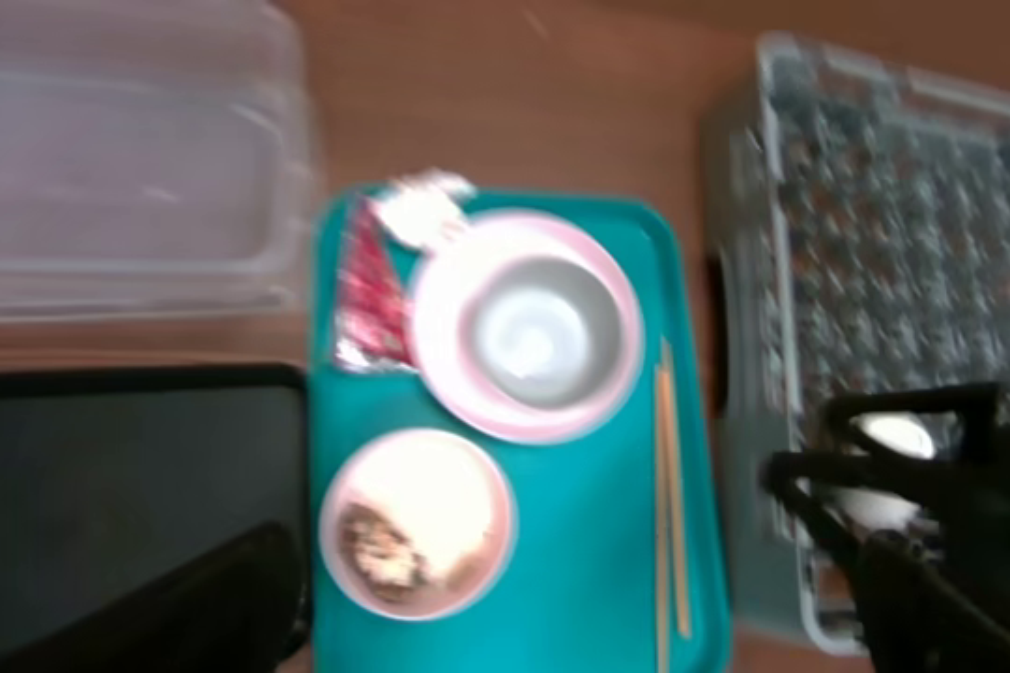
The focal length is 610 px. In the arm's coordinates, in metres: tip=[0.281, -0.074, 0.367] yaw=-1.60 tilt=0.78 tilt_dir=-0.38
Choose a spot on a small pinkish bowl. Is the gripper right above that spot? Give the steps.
Small pinkish bowl: at (399, 460)
Going straight down, the gripper lands at: (411, 509)
Error right in the picture ≈ -0.011 m
Error up in the picture ≈ 0.033 m
Picture right, in the arm's axes = (cos(yaw), sin(yaw)) = (cos(-1.60), sin(-1.60)) = (-0.029, -1.000)
Picture up, in the arm's axes = (-sin(yaw), cos(yaw)) = (1.000, -0.029)
Move = error right * picture right + error up * picture up = -0.011 * (-0.029, -1.000) + 0.033 * (1.000, -0.029) = (0.033, 0.010) m
New position = tip + move = (0.281, -0.074) + (0.033, 0.010) = (0.314, -0.064) m
Distance to move = sqrt(0.033^2 + 0.010^2) = 0.034 m
Lined up (within 0.02 m)? 0.034 >= 0.02, so no
